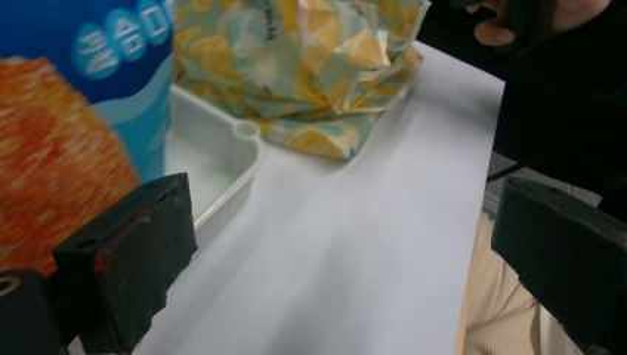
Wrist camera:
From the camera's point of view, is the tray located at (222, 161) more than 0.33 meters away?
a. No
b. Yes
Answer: a.
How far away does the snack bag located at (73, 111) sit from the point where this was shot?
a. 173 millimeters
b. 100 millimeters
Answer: b.
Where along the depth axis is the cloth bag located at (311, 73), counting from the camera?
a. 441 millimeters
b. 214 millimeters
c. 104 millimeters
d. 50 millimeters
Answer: b.
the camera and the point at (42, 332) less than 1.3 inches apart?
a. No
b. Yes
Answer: a.
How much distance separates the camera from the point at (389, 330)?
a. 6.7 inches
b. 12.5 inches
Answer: a.
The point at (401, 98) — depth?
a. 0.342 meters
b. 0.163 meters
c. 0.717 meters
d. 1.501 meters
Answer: a.
